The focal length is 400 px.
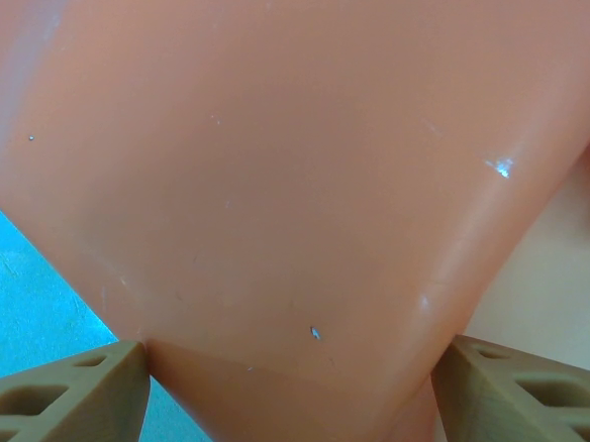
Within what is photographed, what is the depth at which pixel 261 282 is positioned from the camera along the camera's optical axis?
0.09 m

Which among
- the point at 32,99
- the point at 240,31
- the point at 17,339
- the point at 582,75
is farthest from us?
the point at 17,339

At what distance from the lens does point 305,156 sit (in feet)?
0.28

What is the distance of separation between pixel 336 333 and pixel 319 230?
21mm

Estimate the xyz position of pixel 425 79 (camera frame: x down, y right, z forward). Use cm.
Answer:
(-2.9, 2.7, 8.0)

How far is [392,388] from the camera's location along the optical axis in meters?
0.08

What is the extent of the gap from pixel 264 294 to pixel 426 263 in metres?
0.03

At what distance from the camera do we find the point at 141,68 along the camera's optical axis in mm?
106

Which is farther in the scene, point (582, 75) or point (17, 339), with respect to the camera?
point (17, 339)

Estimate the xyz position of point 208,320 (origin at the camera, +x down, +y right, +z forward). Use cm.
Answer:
(2.2, -2.0, 8.9)

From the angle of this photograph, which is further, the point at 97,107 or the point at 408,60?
the point at 97,107

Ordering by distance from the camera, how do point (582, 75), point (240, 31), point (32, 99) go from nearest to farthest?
1. point (582, 75)
2. point (240, 31)
3. point (32, 99)

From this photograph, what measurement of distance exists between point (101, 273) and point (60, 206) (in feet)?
0.08

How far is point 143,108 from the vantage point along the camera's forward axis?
10.4 centimetres

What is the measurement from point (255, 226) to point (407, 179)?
0.03m

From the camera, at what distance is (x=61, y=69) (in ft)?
0.38

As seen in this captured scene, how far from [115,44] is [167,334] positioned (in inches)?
3.24

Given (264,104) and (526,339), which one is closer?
(264,104)

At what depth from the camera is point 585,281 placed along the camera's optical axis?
0.401 feet

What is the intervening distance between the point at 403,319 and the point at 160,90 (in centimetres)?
8.3

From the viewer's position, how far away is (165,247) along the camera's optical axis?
3.79 inches

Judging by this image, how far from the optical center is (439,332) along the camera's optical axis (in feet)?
0.25

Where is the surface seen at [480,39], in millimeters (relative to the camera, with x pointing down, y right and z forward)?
(-36, 37, 78)
